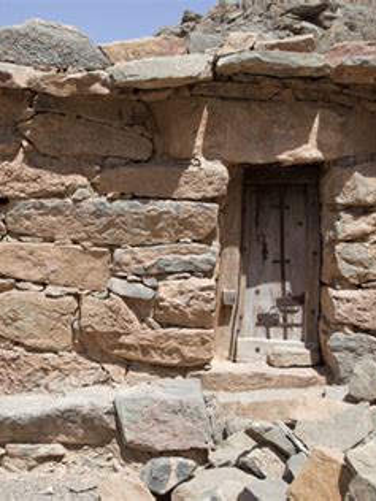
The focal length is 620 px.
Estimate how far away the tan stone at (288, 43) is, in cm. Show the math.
Edges: (254, 44), (316, 44)
Physical size ≈ 37.9 cm
Apparent size = 316 − 254 = 62 px
Distance = focal length × physical size / apparent size = 620 × 37.9 / 62 = 379.0 cm
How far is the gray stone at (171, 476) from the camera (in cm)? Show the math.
Edges: (141, 469), (197, 468)
Physical size ≈ 29.5 cm
Apparent size = √((197 − 141)² + (469 − 468)²) = 56 px
Distance = focal length × physical size / apparent size = 620 × 29.5 / 56 = 326.6 cm
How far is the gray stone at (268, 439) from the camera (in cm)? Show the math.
Edges: (247, 426), (298, 451)
Physical size ≈ 30.4 cm
Apparent size = √((298 − 247)² + (451 − 426)²) = 57 px
Distance = focal length × physical size / apparent size = 620 × 30.4 / 57 = 330.7 cm
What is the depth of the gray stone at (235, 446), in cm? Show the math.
Edges: (212, 466), (248, 435)
Physical size ≈ 26.1 cm
Apparent size = √((248 − 212)² + (466 − 435)²) = 48 px
Distance = focal length × physical size / apparent size = 620 × 26.1 / 48 = 337.1 cm
